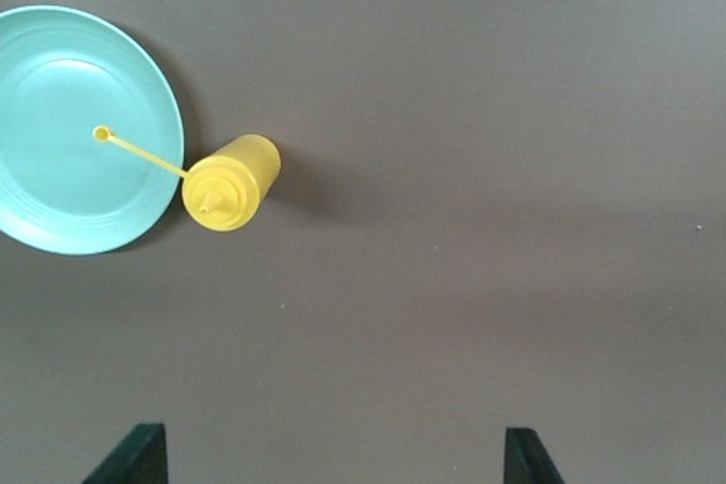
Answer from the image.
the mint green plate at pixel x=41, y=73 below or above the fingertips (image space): above
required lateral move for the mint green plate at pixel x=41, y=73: left
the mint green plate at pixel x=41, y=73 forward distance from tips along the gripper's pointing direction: 324 millimeters
